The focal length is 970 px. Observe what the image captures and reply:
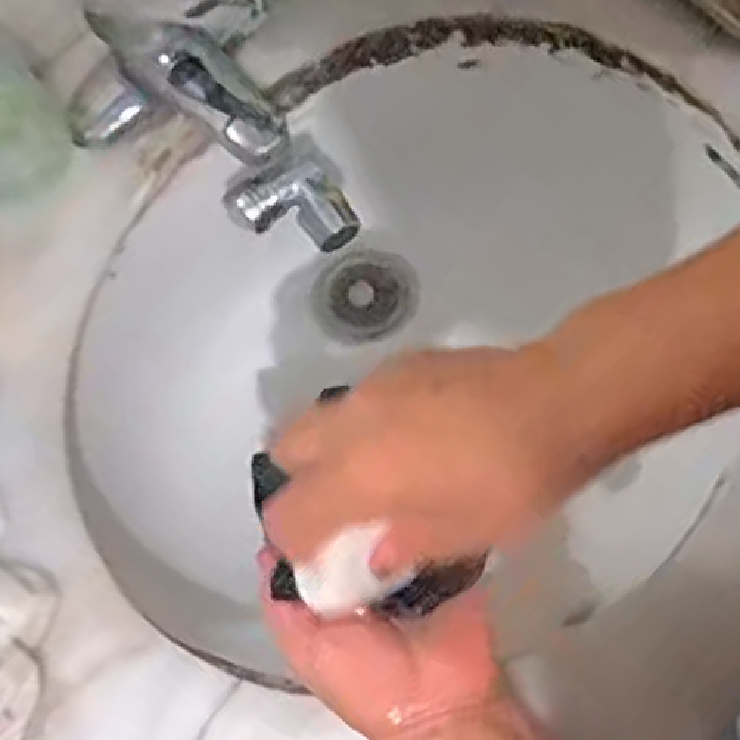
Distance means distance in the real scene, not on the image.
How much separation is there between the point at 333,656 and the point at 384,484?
0.117 m

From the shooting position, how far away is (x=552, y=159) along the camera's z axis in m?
0.641

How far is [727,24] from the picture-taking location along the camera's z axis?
54.2cm

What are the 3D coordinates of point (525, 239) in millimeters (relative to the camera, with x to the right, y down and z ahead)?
(108, -90, 675)

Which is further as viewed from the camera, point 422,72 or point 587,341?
point 422,72

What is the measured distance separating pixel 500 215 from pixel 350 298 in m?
0.122

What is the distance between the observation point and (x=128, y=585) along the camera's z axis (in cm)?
52.2

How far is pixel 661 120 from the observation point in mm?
597

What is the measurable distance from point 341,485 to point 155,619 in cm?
22.9

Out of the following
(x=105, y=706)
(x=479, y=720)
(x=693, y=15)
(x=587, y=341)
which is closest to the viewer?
(x=587, y=341)

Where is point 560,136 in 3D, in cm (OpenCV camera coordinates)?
(12.3, -14.9, 63.0)

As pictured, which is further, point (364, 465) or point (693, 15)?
point (693, 15)

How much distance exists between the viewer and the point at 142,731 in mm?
484

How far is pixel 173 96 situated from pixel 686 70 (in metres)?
0.290

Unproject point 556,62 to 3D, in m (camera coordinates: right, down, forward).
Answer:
(0.115, -0.187, 0.602)

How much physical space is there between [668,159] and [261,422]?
32.0cm

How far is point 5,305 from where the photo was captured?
55.2cm

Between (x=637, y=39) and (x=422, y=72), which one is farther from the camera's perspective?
(x=422, y=72)

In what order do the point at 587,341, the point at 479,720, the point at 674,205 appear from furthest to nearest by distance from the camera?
1. the point at 674,205
2. the point at 479,720
3. the point at 587,341

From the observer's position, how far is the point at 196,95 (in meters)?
0.537

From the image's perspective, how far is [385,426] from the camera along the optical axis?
335 mm

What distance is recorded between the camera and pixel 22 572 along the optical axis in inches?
19.27

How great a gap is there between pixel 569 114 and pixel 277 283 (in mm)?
228
